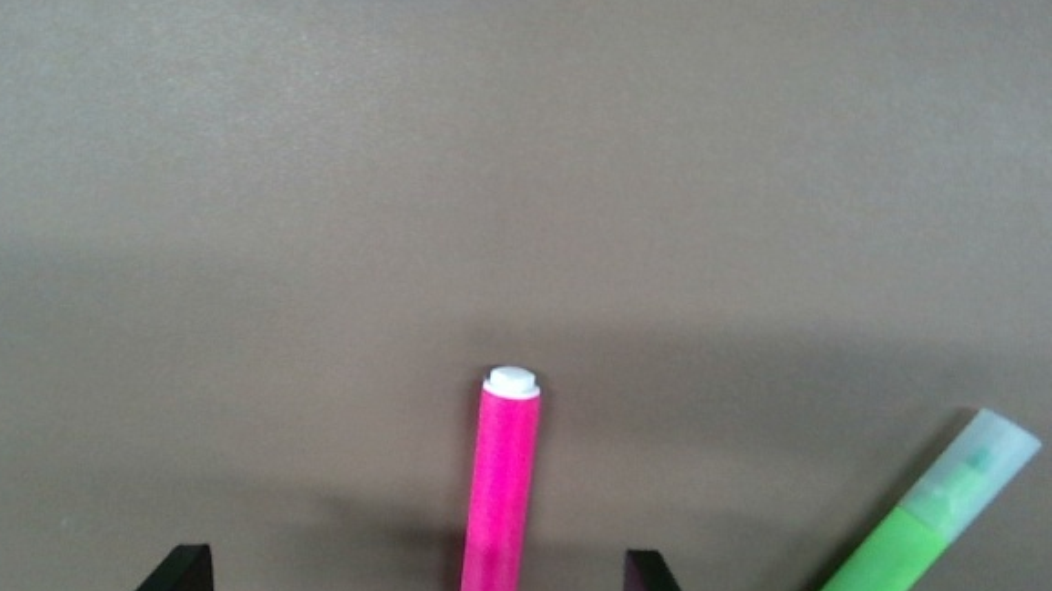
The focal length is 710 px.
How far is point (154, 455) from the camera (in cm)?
20.4
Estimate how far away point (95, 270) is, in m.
0.20
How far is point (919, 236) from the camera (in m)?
0.18
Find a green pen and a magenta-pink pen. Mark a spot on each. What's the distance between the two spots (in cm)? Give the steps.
Green pen: pixel (907, 555), depth ≈ 18.7 cm
Magenta-pink pen: pixel (496, 548), depth ≈ 19.0 cm
Offset across the image ≈ 11.0 cm
Depth offset = 19.0 - 18.7 = 0.3 cm
Distance = sqrt(offset across the image^2 + depth offset^2) = sqrt(11.0^2 + 0.3^2) = 11.0 cm
